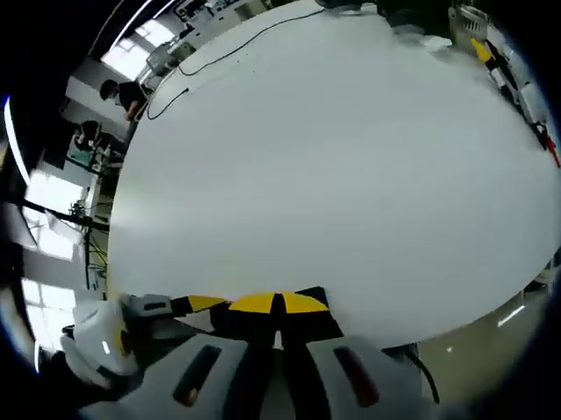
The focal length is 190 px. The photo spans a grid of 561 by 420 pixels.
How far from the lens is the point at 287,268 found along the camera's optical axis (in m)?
0.185

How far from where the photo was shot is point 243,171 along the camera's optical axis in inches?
9.54

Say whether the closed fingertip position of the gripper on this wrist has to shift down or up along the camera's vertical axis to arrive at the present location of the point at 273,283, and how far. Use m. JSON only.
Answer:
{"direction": "down", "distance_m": 0.023}

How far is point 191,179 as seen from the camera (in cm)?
29.3

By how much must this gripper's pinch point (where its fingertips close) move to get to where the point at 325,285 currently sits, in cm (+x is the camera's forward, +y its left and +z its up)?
(3.6, -3.4, -1.7)

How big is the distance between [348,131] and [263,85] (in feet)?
0.636

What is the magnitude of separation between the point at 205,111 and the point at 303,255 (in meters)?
0.357

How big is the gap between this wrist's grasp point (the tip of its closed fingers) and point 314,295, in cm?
4.3

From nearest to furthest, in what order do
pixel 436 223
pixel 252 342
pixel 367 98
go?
1. pixel 252 342
2. pixel 436 223
3. pixel 367 98

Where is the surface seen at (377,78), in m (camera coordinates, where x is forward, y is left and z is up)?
(0.185, -0.140, 0.189)

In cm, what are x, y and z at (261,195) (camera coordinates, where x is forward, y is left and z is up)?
(22.0, 2.1, 1.7)

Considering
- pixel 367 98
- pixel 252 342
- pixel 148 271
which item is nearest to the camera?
pixel 252 342

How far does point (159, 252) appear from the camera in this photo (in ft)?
0.970

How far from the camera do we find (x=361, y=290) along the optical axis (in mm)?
147

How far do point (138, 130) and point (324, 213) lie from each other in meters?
0.941

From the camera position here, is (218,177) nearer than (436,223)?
No

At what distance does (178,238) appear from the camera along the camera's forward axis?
0.275m

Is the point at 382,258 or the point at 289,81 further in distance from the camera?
the point at 289,81

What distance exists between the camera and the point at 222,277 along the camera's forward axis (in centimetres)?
21.8

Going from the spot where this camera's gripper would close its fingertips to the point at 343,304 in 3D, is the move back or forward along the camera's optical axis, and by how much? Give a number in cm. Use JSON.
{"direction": "forward", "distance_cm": 2.3}

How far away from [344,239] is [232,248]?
132 mm

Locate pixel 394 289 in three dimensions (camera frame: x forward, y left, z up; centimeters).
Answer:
(13.4, -10.5, -7.3)

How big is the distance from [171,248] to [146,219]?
145 mm

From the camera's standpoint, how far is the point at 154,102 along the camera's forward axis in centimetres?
64.6

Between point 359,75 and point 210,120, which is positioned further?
point 210,120

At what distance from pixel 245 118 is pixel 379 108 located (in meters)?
0.202

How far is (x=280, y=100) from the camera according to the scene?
24.8cm
